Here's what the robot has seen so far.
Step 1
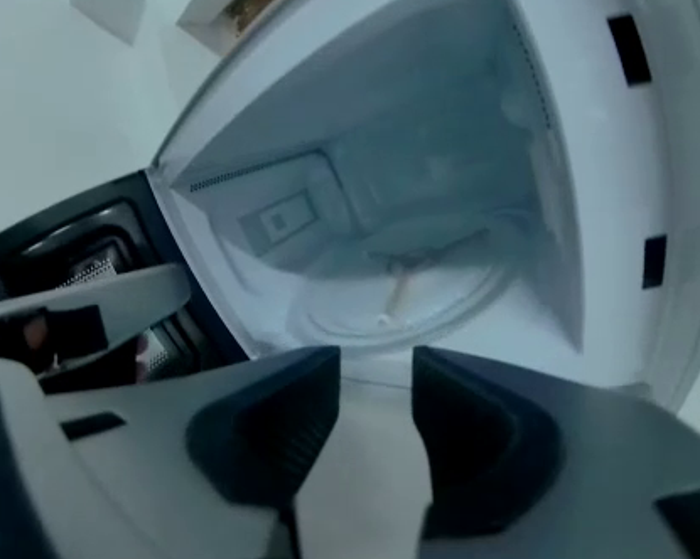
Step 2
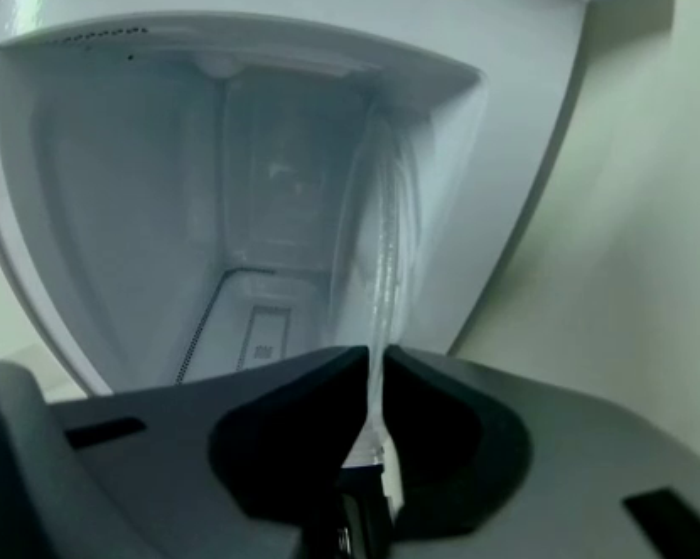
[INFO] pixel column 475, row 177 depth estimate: 0.07 metres
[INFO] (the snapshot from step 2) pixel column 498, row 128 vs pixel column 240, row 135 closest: pixel column 498, row 128
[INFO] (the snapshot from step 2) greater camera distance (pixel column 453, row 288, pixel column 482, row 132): pixel column 453, row 288
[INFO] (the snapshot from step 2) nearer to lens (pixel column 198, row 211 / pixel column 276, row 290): pixel column 198, row 211
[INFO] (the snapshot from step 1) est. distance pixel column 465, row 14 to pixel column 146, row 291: 0.23 metres
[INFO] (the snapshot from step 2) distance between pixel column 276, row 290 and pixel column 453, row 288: 0.34 metres
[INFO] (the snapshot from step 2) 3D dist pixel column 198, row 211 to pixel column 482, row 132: 0.32 metres
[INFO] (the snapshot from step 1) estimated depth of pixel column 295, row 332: 0.26 metres
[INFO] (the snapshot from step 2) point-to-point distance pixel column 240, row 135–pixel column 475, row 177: 0.31 metres
